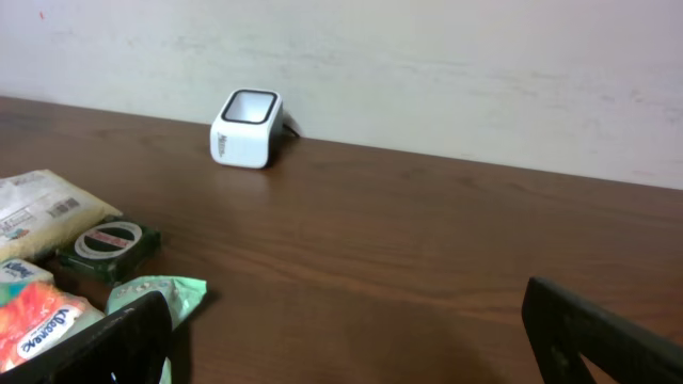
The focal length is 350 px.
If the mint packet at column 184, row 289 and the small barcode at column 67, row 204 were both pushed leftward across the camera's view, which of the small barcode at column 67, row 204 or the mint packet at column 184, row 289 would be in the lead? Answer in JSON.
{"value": "the small barcode"}

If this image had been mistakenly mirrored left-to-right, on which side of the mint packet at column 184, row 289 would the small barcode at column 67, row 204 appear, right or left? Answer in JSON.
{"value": "right"}

